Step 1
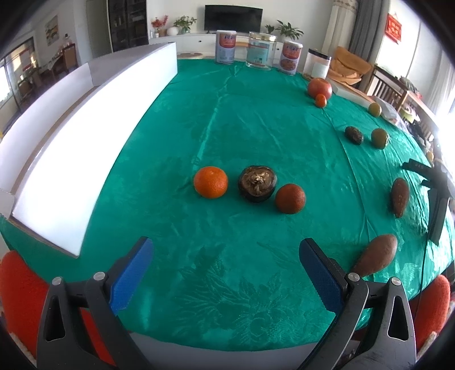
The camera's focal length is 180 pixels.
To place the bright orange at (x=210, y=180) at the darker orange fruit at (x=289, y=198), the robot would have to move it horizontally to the right in the image.
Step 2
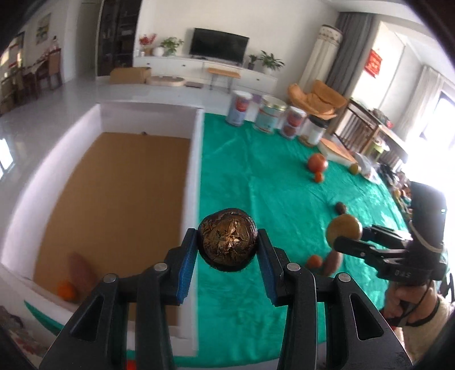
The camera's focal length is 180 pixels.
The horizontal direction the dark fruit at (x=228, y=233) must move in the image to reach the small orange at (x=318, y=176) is right.
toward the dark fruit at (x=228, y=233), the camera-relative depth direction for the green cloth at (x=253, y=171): closer
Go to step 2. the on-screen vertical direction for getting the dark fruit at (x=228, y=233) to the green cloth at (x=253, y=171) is up
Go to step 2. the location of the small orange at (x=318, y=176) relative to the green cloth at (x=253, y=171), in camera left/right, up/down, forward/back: 8.1 inches to the right, 0.3 inches down and 1.0 inches forward
